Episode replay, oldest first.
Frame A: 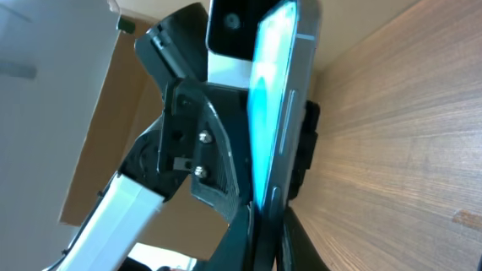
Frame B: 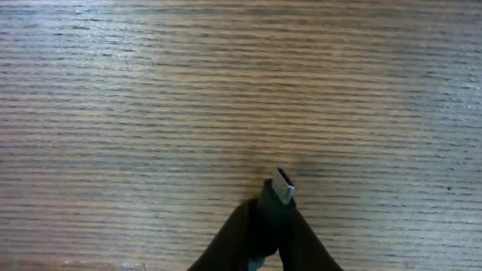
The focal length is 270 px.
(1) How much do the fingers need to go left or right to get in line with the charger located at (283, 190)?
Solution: Right by 0.5 centimetres
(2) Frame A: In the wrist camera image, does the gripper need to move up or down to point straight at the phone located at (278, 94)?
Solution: Up
